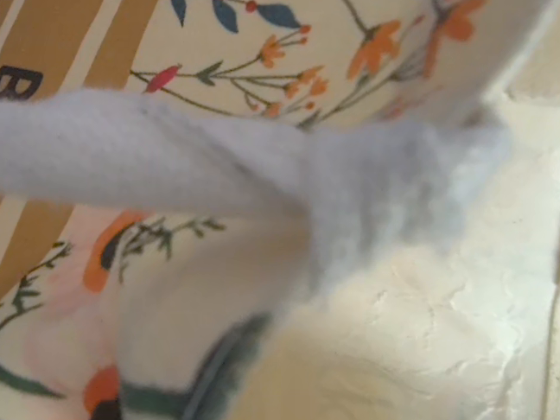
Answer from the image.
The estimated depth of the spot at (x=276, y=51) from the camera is 13cm.
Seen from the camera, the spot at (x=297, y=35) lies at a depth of 12cm.
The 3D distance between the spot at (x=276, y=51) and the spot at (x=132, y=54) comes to 4cm.
